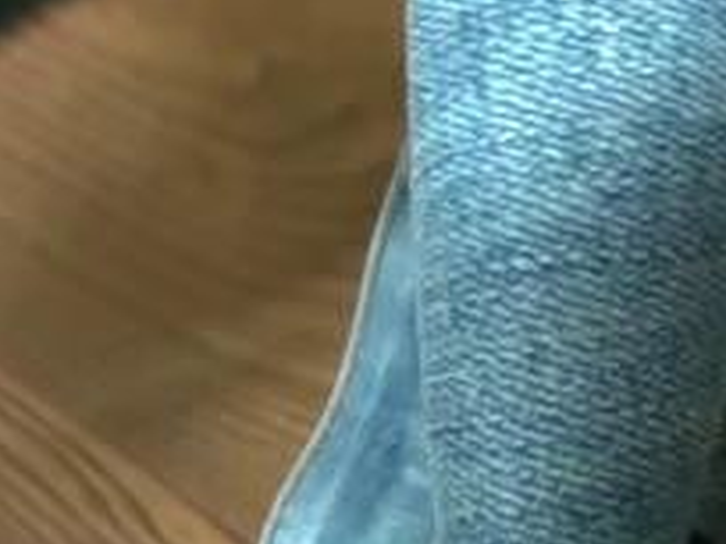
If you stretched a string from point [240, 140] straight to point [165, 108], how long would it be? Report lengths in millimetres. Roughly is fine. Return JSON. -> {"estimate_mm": 33}
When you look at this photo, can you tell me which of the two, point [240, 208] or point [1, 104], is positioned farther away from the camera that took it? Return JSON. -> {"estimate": "point [1, 104]"}
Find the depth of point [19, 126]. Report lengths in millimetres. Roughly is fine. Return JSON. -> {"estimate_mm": 412}
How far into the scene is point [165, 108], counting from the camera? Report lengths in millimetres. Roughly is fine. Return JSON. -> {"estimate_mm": 376}
